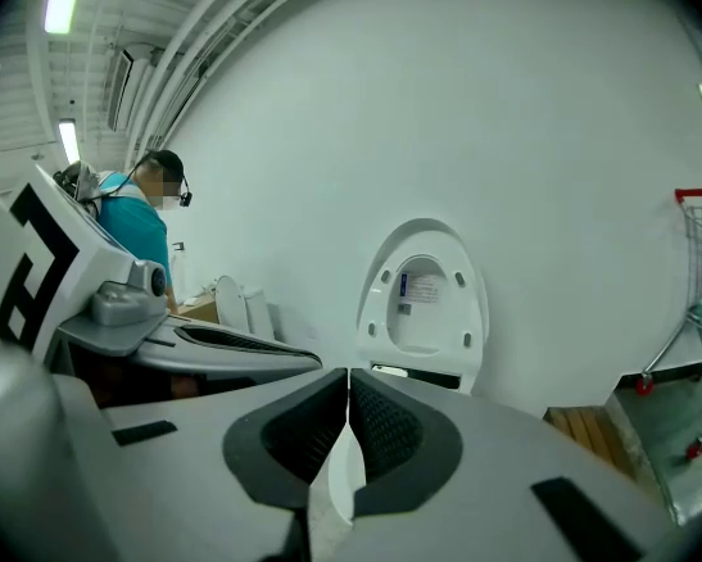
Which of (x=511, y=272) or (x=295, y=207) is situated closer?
(x=511, y=272)

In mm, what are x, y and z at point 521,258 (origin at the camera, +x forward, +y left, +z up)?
(532, -579, 74)

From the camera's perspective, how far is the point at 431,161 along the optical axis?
59.9 centimetres

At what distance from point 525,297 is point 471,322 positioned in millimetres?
269

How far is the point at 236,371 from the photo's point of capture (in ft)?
0.223

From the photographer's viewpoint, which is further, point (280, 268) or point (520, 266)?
point (280, 268)

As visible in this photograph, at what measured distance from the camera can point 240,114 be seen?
3.326 feet

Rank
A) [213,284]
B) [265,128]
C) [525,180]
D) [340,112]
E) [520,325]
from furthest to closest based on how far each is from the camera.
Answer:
[213,284] → [265,128] → [340,112] → [520,325] → [525,180]

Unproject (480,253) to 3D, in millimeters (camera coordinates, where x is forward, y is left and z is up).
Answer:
(596, -449, 94)

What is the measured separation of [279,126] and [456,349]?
4.435 feet

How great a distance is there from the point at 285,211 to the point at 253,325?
66.6cm

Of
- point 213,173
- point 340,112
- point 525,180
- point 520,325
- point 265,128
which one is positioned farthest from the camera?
point 213,173

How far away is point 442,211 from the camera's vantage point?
627 mm

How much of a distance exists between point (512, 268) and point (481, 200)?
25.7cm

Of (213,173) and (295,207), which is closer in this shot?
(295,207)

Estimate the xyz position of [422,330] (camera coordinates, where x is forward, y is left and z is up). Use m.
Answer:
(0.654, -0.253, -0.176)

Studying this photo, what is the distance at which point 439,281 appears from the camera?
625mm

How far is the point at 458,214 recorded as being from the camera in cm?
60.4

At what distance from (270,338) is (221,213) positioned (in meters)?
1.017

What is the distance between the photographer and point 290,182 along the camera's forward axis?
3.026 ft

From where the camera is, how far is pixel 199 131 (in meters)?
1.314

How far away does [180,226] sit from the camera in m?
1.768

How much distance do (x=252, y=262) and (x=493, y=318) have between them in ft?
4.435
